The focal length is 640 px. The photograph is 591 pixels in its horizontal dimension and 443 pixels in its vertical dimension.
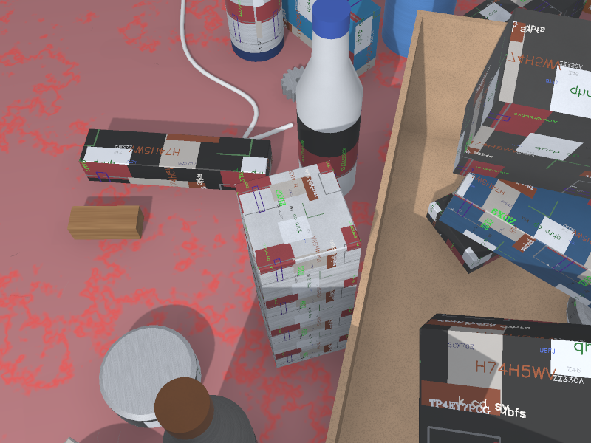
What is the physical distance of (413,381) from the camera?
1.897ft

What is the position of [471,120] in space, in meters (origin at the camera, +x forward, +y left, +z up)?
(0.509, -0.139, 0.080)

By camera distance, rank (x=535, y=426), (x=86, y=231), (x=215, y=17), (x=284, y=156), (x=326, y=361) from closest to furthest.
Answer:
(x=535, y=426)
(x=326, y=361)
(x=86, y=231)
(x=284, y=156)
(x=215, y=17)

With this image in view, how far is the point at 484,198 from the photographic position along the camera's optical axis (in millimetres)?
540

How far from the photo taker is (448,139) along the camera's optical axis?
2.336 ft

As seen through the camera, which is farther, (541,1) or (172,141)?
(541,1)

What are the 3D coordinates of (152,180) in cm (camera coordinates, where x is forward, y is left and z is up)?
(68.8, 15.3, 4.4)

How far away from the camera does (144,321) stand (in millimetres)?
618

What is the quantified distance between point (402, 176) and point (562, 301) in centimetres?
20.2

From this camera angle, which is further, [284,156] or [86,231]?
[284,156]

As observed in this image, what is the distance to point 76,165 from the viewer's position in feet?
2.339

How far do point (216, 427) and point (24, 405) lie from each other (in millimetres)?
291

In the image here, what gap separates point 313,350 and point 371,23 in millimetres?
363

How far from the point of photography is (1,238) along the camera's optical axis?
669 mm

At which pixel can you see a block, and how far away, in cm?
[106, 222], 64.8 cm

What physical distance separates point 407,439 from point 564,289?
191 millimetres

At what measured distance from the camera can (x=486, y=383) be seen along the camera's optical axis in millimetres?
454

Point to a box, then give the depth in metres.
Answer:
(301, 259), 0.416 metres

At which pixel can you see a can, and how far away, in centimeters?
(144, 371), 55.7 centimeters

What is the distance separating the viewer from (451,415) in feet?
1.528
